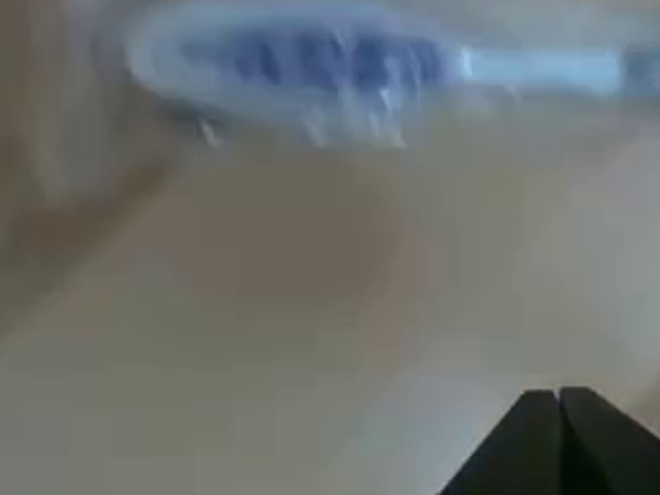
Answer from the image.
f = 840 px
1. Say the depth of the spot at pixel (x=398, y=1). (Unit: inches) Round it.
4in
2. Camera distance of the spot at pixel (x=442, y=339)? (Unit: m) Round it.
0.12m
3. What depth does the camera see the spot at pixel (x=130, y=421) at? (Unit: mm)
109mm
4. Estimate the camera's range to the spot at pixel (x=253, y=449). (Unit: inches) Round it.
5in
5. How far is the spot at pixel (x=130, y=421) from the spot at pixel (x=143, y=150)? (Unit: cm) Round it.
3cm
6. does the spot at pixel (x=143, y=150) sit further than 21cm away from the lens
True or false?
False
